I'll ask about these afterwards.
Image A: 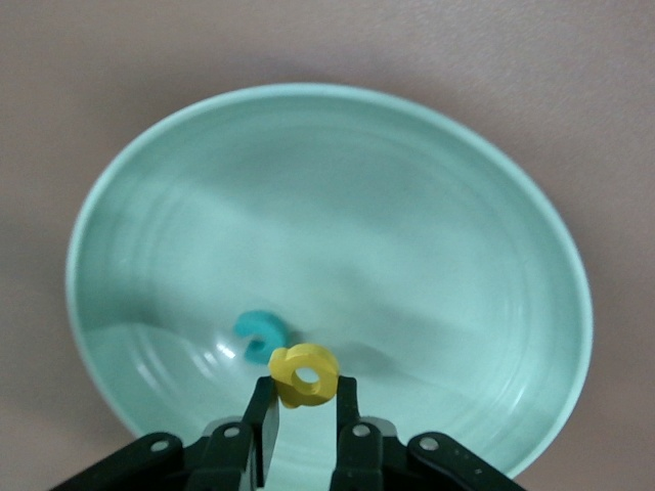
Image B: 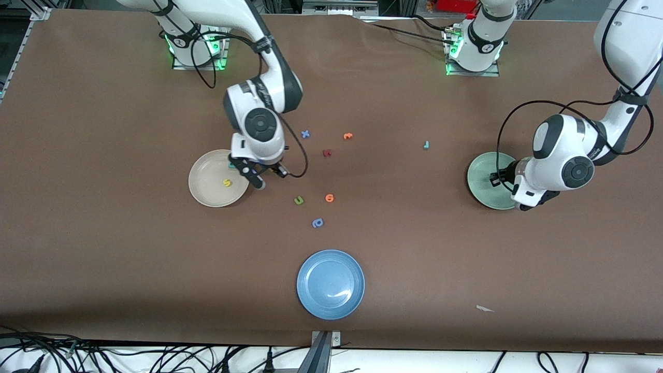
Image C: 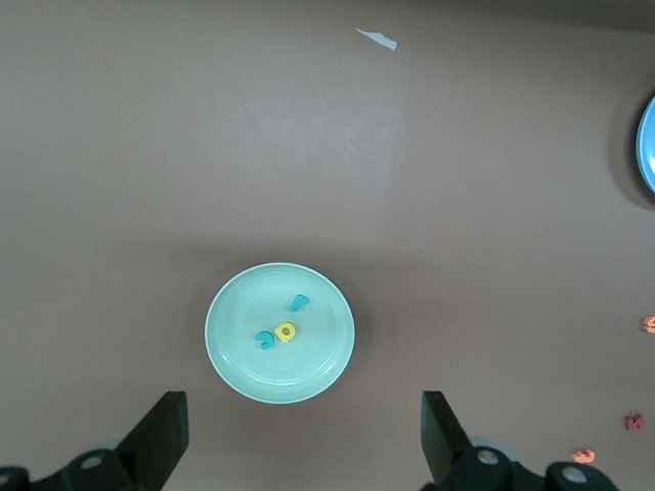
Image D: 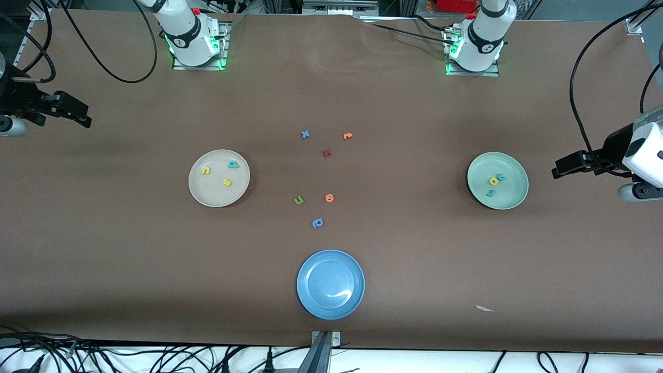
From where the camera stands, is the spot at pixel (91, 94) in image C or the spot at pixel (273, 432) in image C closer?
spot at pixel (91, 94) in image C
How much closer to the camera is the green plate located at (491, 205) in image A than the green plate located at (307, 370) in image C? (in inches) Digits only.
16.5
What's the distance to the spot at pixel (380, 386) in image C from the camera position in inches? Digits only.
22.5
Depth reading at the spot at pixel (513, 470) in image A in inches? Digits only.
6.3
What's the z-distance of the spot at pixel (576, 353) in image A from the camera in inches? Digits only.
5.4
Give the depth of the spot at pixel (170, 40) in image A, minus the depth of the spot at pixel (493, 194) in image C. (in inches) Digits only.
-15.8
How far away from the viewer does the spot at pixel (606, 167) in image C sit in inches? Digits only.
21.3
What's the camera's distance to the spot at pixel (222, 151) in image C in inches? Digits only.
20.2
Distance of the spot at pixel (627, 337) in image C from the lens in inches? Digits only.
22.8
